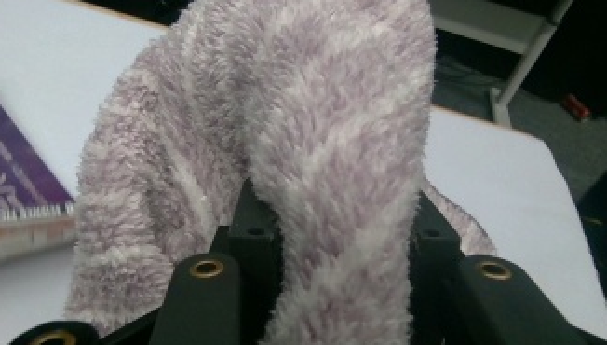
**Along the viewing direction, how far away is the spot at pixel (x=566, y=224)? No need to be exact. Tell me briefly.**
The depth is 29 cm.

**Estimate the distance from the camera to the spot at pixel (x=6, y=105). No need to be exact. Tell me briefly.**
Looks like 27 cm.

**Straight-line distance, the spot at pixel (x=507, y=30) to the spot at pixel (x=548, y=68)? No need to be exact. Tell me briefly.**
The distance is about 41 cm.

